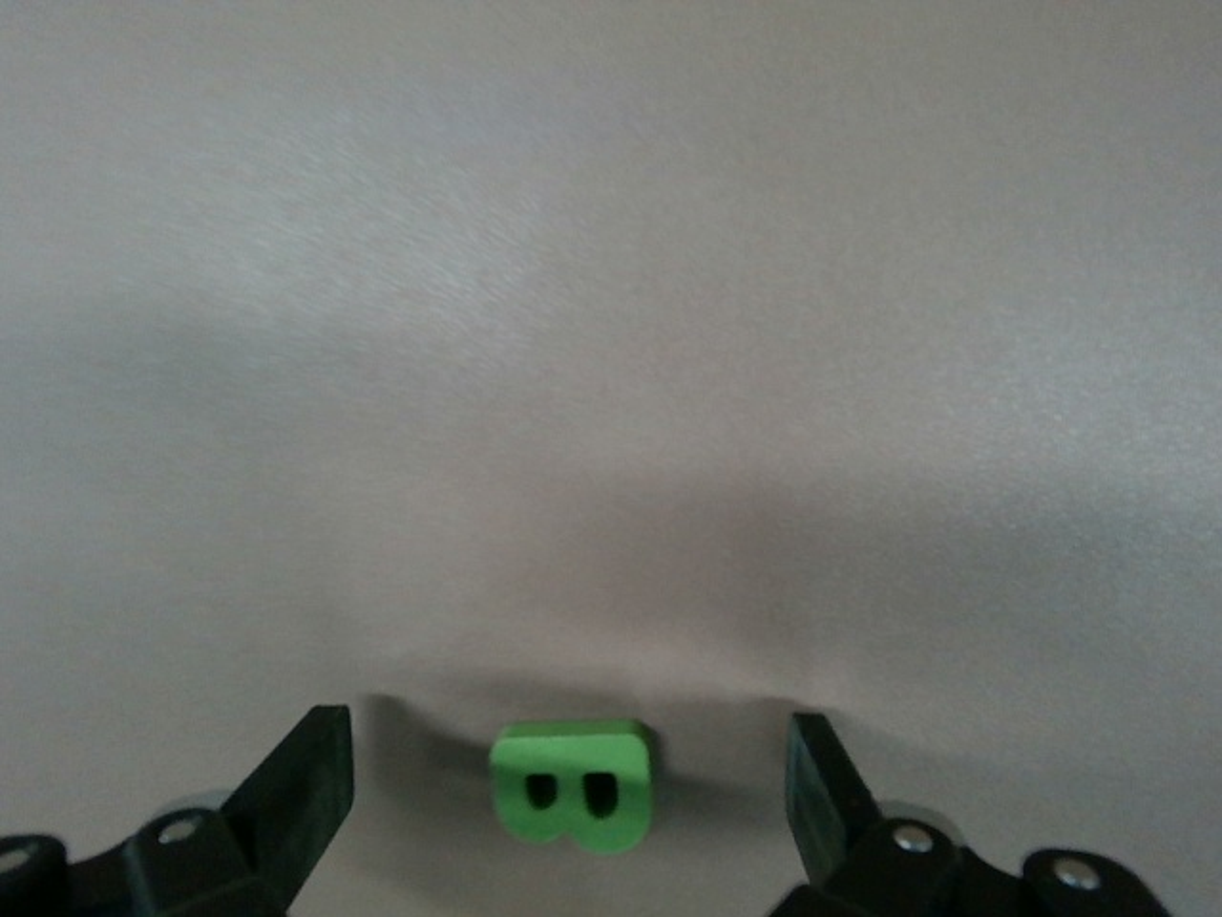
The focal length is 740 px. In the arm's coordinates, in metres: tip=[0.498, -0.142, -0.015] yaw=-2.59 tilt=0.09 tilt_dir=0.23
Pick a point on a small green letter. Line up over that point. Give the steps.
Small green letter: pixel (575, 778)
Where the gripper would land: (570, 746)
Offset right in the image ~ 0.003 m
Offset up in the image ~ 0.002 m
Image right, in the arm's axes = (cos(yaw), sin(yaw)) = (cos(-2.59), sin(-2.59)) = (-0.852, -0.524)
Image up, in the arm's axes = (-sin(yaw), cos(yaw)) = (0.524, -0.852)
Move = offset right * image right + offset up * image up = 0.003 * (-0.852, -0.524) + 0.002 * (0.524, -0.852) = (-0.002, -0.003) m
Goal = tip + move = (0.498, -0.142) + (-0.002, -0.003) = (0.496, -0.145) m
Distance to move = sqrt((-0.002)**2 + (-0.003)**2) = 0.004 m
Lined up to begin with (within 0.02 m)? 0.004 < 0.02, so yes
